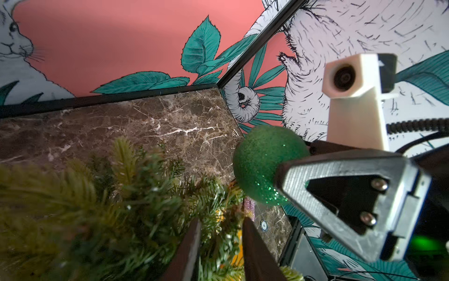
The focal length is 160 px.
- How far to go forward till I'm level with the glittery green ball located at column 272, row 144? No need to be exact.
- approximately 3 cm
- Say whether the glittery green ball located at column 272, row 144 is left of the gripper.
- no
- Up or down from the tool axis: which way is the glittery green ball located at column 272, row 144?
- up
